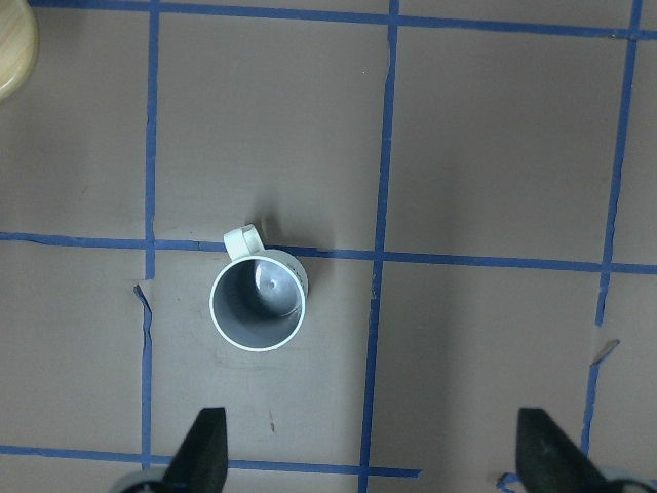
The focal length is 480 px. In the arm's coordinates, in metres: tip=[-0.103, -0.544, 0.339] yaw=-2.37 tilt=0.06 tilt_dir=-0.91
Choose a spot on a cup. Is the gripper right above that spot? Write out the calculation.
Cup: pixel (259, 293)
Going straight down, the gripper lands at: (343, 285)
Gap right in the picture ~ -0.090 m
Gap up in the picture ~ -0.006 m
Picture right, in the arm's axes = (cos(yaw), sin(yaw)) = (cos(-2.37), sin(-2.37)) = (-0.717, -0.697)
Picture up, in the arm's axes = (-sin(yaw), cos(yaw)) = (0.697, -0.717)
Move = gap right * picture right + gap up * picture up = -0.090 * (-0.717, -0.697) + (-0.006) * (0.697, -0.717) = (0.060, 0.067) m
Target = tip + move = (-0.103, -0.544) + (0.060, 0.067) = (-0.043, -0.477) m
Distance to move = sqrt(0.060**2 + 0.067**2) = 0.090 m
Lined up (within 0.02 m)? 0.090 >= 0.02, so no
